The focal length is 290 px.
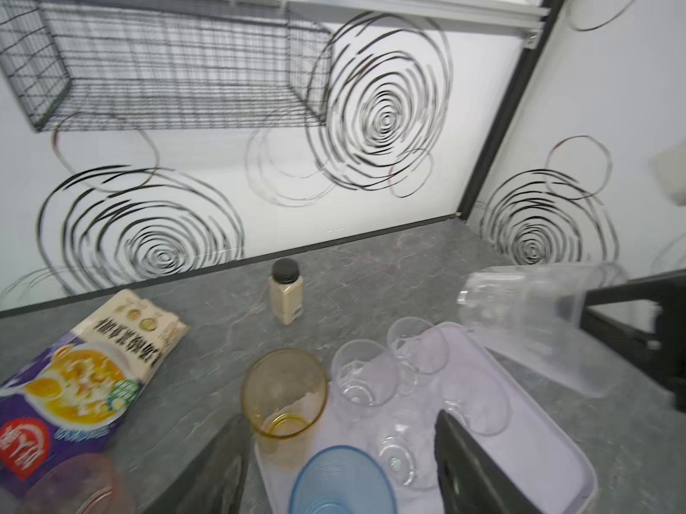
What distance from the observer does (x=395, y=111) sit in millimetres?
583

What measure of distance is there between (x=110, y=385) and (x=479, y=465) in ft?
1.562

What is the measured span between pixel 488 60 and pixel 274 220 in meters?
0.540

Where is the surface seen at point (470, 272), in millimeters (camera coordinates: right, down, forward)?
(285, 32, 643)

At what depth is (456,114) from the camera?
0.646m

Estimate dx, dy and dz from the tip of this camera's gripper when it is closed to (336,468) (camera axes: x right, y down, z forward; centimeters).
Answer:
(-0.5, 11.8, 15.3)

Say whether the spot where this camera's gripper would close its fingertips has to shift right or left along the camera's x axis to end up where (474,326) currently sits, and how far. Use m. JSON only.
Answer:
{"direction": "right", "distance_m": 0.120}

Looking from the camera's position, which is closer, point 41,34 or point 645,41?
point 41,34

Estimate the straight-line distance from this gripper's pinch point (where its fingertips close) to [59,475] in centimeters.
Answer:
34.9

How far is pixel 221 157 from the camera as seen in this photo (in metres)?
0.505

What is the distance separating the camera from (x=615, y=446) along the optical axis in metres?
0.405

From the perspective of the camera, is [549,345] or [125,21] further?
[125,21]

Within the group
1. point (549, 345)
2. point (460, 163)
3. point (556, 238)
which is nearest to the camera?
point (549, 345)

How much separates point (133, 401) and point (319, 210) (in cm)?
44.4

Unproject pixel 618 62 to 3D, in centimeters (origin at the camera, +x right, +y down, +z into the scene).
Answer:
(47.6, -31.4, 50.0)

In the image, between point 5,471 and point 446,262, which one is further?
point 446,262

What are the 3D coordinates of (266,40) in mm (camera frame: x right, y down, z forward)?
(-113, -297, 427)

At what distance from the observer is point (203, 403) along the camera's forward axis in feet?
1.289

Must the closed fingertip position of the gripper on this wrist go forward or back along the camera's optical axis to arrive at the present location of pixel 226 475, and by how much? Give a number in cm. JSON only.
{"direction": "back", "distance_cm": 1.9}

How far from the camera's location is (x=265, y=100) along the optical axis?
0.478 meters

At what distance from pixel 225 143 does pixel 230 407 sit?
390 mm

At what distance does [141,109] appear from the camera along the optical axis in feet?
1.381

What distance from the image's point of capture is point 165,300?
0.506 meters

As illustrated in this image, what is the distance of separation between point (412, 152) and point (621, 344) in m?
0.546

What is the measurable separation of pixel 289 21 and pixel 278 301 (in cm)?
38.6

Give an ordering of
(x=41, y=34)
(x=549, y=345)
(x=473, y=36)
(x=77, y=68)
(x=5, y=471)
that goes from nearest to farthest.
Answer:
(x=549, y=345) → (x=5, y=471) → (x=41, y=34) → (x=77, y=68) → (x=473, y=36)

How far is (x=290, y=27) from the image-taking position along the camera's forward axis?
427 mm
